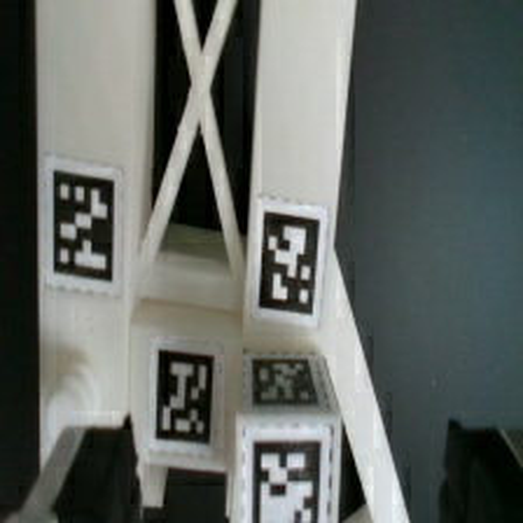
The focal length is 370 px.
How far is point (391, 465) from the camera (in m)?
0.224
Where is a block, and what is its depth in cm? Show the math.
Pixel: (290, 423)
Edges: (239, 437), (339, 437)
Span in the image = 339 − 239 = 100 px
True span ≈ 2.9 cm
Depth = focal length × true span ÷ span in the image = 370 × 2.9 ÷ 100 = 10.7 cm
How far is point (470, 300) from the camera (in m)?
0.245
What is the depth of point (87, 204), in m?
0.121
